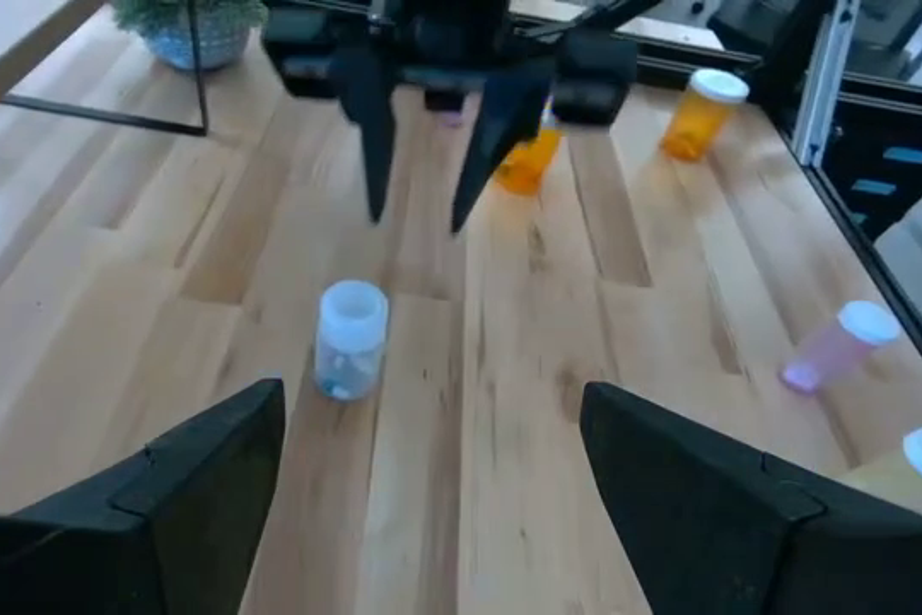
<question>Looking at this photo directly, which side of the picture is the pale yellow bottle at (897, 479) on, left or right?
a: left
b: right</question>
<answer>b</answer>
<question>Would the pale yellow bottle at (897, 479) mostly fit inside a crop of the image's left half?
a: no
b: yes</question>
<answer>a</answer>
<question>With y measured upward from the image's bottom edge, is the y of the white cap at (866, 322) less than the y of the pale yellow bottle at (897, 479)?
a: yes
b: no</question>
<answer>b</answer>
